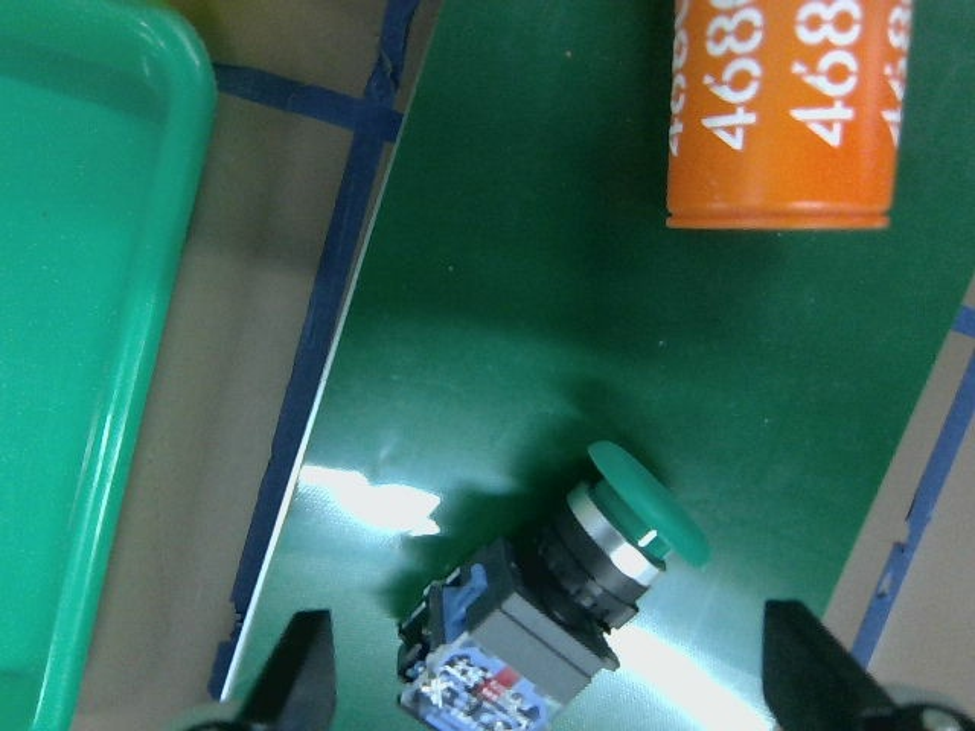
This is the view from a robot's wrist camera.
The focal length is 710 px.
**how much to move the arm left or right and up or down so it lines up with the green tray located at [107, 79]**
To aim the arm at the green tray located at [107, 79], jog it 13.1 cm to the left and 13.9 cm up.

**Given the gripper's current pointing direction, how far ahead of the fingertips is the green tray located at [107, 79]?**
Along where the gripper points, the separation between its tips and the green tray located at [107, 79] is 7.4 cm.

